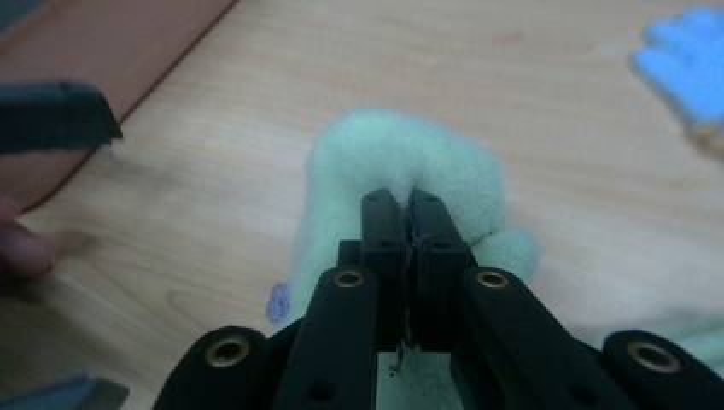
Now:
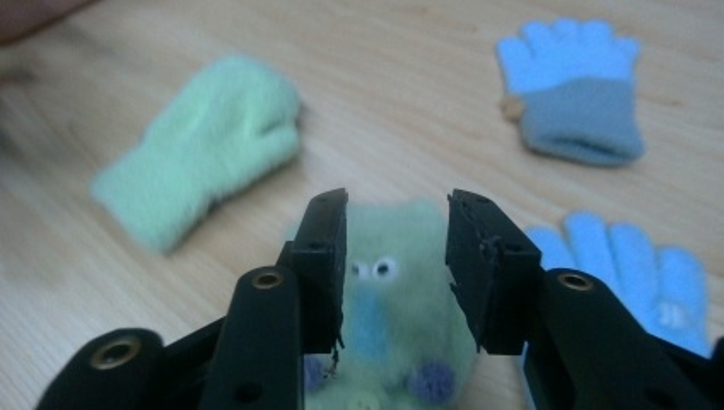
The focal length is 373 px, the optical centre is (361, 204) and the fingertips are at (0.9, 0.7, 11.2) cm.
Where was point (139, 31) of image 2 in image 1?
[196, 141]
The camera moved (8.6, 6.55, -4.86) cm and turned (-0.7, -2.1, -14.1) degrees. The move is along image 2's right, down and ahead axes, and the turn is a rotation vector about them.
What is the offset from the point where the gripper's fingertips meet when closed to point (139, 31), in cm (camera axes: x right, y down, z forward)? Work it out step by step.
Same point in image 1: (196, 141)
Lens distortion: small
Without the rotation = (196, 141) rotated by (0.7, 2.1, 14.1) degrees = (232, 101)
Disparity in x = 232 - 139 = 93 px
Pixels from centre = 232 - 361 = -129 px
Depth = (focal length * move right - pixels from centre * move ahead) / disparity = (373 * 8.6 - (-129) * (-4.86)) / 93 = (3207.8 - 626.94) / 93 = 2580.86 / 93 = 27.8 cm
Right of the camera: about -16.8 cm
Down from the camera: about -13.0 cm
From the fingertips = (right, down, depth) - fingertips = (-16.8, -13.0, 27.8) - (0.9, 0.7, 11.2) = (-17.7, -13.7, 16.6) cm
Between the fingers? no
